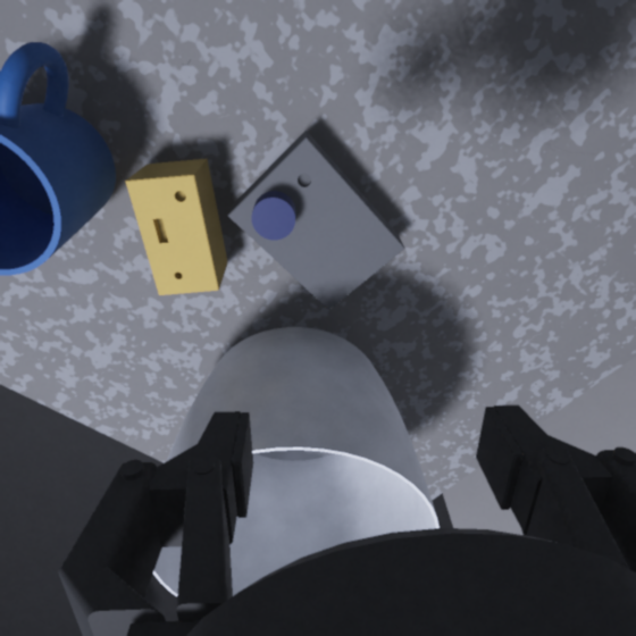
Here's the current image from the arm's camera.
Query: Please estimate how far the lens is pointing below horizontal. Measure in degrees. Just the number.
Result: 59
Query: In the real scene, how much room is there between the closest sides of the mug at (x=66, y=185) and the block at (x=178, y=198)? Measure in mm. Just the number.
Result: 18
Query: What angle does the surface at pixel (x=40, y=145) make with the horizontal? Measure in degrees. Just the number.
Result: 89
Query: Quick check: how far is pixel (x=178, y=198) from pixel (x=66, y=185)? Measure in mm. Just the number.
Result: 57
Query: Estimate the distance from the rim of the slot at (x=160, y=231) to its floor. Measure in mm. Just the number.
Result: 6
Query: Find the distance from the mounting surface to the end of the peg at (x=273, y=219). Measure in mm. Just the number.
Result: 14
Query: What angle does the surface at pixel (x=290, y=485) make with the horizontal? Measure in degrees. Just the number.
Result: 80
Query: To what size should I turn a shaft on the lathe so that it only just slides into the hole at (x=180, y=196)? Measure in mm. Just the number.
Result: 6
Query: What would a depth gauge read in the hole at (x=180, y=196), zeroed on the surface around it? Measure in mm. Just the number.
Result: 5
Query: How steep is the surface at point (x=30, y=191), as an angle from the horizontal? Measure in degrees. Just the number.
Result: 0
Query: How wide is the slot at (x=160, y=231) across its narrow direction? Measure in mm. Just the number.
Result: 5
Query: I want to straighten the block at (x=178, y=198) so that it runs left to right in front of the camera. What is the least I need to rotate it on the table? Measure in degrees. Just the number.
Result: 85
